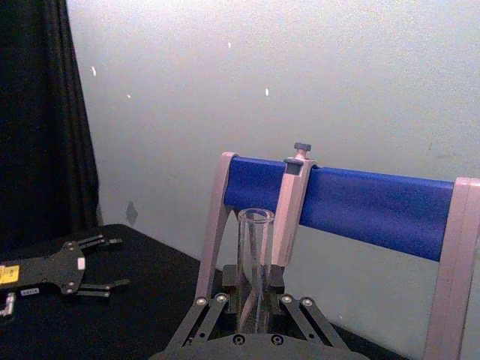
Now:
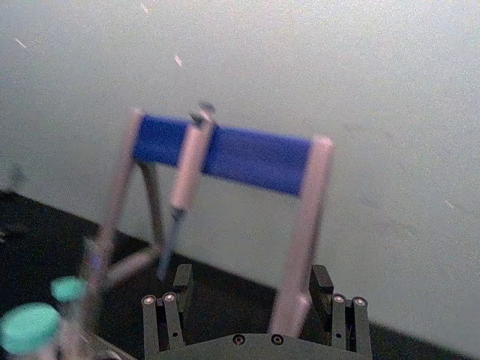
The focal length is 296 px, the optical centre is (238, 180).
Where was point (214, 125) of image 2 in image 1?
[313, 167]
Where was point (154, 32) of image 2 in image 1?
[241, 67]
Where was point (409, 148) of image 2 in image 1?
out of view
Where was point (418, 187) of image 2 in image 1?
out of view
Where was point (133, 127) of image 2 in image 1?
[224, 171]
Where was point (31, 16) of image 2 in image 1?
[137, 71]
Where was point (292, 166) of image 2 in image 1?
[424, 220]
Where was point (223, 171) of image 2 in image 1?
[326, 222]
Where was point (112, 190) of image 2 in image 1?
[206, 240]
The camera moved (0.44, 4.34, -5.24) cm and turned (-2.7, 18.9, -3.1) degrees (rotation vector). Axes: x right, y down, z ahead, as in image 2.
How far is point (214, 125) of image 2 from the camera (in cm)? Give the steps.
Match in image 1: (313, 167)
Lens distortion: small
Without the rotation = (313, 167) rotated by (2.7, -18.9, 3.1) degrees = (215, 155)
Disparity in y = 155 - 125 = 30 px
Pixels from centre = 155 - 180 = -25 px
Depth = (focal length · move down - pixels from centre · move ahead) / disparity = (296 · 4.34 - (-25) · (-5.24)) / 30 = (1284.64 - 131) / 30 = 1153.64 / 30 = 38.5 cm
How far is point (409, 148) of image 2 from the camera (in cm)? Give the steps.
Match in image 1: out of view, so can't triangulate
Estimated depth ≈ 39.4 cm
